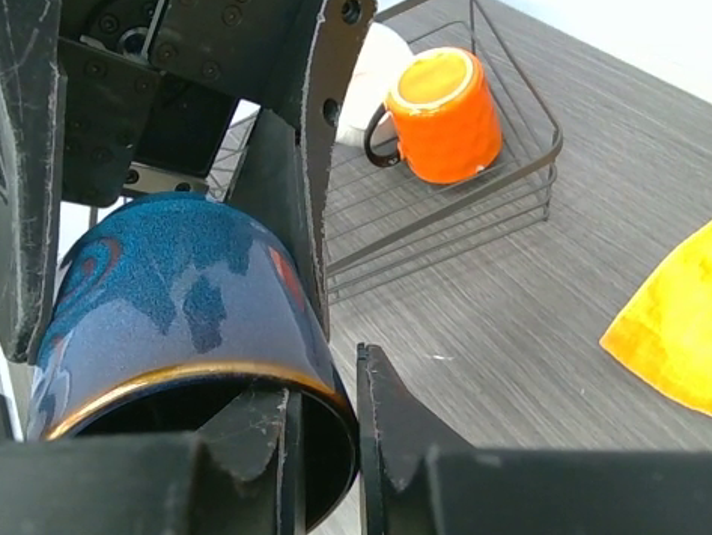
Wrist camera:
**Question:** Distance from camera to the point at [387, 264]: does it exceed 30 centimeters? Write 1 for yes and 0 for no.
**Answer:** 1

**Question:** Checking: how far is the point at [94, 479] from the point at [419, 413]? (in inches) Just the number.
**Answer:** 2.7

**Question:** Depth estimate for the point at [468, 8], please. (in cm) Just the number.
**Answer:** 71.2

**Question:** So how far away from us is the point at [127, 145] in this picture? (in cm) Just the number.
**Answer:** 18.7

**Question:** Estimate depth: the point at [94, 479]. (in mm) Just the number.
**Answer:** 32

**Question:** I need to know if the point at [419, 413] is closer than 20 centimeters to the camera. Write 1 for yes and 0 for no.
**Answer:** 1

